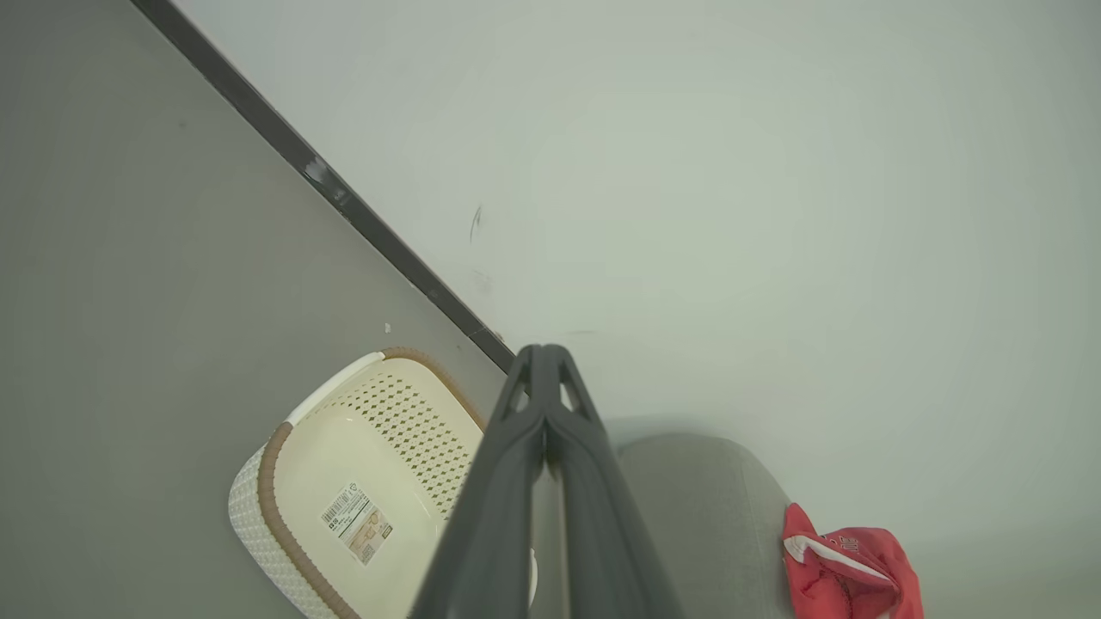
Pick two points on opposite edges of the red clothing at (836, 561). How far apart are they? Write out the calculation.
Real span ≈ 14.0 cm
Edges: (785, 561), (907, 561)
Apparent span = 907 − 785 = 122 px
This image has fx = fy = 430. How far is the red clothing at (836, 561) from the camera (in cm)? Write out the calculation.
Distance from the camera = focal length × real span ÷ apparent span = 430 × 14.0 ÷ 122 = 49.3 cm
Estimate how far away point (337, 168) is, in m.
0.607
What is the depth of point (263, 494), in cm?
30.0
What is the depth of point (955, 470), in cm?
74.7
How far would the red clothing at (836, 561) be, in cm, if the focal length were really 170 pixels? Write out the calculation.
Distance from the camera = focal length × real span ÷ apparent span = 170 × 14.0 ÷ 122 = 19.5 cm
